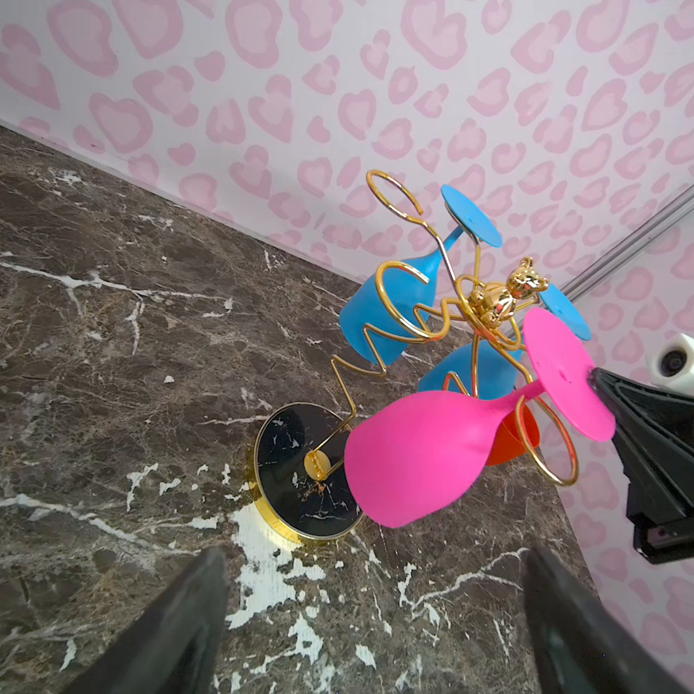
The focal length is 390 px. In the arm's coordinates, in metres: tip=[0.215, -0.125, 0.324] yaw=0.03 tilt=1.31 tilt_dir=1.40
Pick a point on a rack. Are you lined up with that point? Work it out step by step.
Rack: pixel (288, 444)
Going straight down, the gripper lands: below the picture
Gap right in the picture ≈ 0.099 m
Gap up in the picture ≈ 0.212 m
Picture right, in the arm's axes = (cos(yaw), sin(yaw)) = (cos(0.03), sin(0.03)) = (1.000, 0.030)
Picture up, in the arm's axes = (-sin(yaw), cos(yaw)) = (-0.030, 1.000)
Move = gap right × picture right + gap up × picture up = 0.099 × (1.000, 0.030) + 0.212 × (-0.030, 1.000) = (0.093, 0.215) m
Target = tip + move = (0.215, -0.125) + (0.093, 0.215) = (0.308, 0.090) m
Length of the move = √(0.093² + 0.215²) = 0.234 m
Lined up (within 0.02 m)? 0.234 ≥ 0.02, so no
